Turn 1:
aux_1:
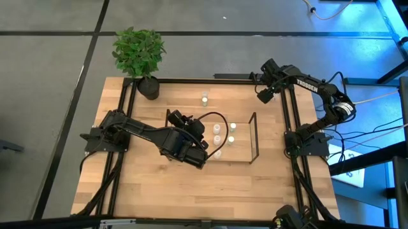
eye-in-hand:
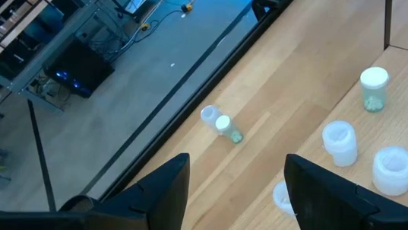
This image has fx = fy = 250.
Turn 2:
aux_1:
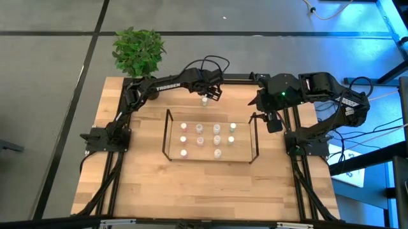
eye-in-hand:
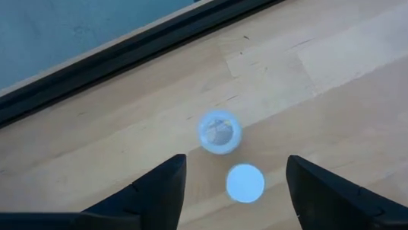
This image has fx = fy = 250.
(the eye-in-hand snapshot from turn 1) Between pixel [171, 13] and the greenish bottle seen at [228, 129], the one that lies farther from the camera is pixel [171, 13].
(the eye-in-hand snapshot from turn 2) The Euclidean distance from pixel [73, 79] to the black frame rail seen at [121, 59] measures 52 millimetres.
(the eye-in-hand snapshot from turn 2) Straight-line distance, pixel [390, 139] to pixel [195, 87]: 189 millimetres.
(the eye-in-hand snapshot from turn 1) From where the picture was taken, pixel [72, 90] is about 2817 millimetres away.
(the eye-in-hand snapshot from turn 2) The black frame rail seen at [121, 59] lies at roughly 242 millimetres from the camera.
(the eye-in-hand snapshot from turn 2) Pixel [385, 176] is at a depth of 213 millimetres.
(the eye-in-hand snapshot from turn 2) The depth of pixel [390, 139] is 217 millimetres.
